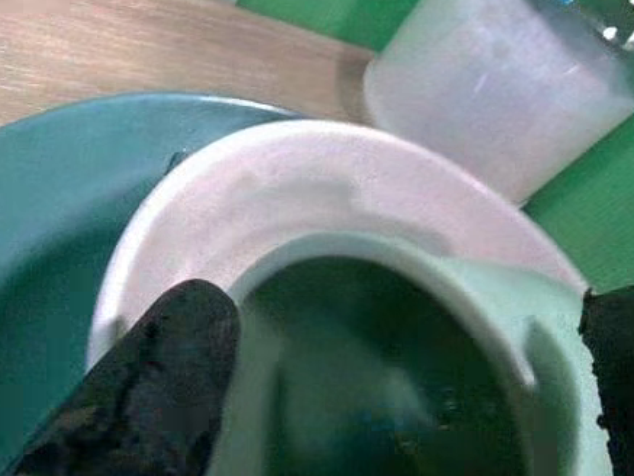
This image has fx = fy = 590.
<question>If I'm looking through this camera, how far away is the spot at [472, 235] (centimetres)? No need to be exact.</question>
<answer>19 centimetres or so.</answer>
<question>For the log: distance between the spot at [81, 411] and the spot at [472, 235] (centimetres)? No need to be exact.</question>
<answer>My estimate is 14 centimetres.</answer>
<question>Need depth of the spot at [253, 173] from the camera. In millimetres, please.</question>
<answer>Roughly 143 millimetres from the viewpoint.</answer>
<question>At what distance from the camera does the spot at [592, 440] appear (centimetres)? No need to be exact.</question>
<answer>About 9 centimetres.</answer>
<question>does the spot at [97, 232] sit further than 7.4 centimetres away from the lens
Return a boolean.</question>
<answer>True</answer>
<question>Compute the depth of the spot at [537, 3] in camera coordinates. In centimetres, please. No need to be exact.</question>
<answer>Its depth is about 22 centimetres.</answer>
